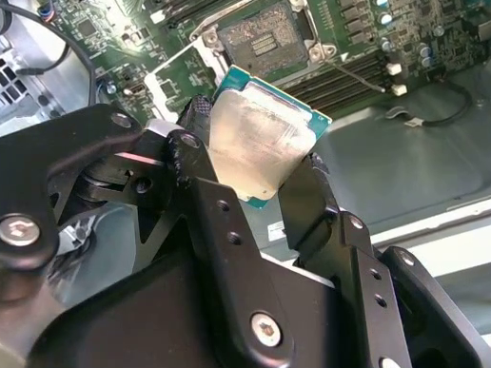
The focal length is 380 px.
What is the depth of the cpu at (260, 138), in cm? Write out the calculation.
True size: about 4.0 cm
Edge pixels: (213, 100), (295, 167)
Size in pixels = sqrt((295 - 213)^2 + (167 - 100)^2) = 106 px
Distance from the camera = focal length * true size / size in pixels = 380 * 4.0 / 106 = 14.3 cm
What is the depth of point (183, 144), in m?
0.112
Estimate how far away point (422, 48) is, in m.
0.296
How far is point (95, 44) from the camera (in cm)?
30.5
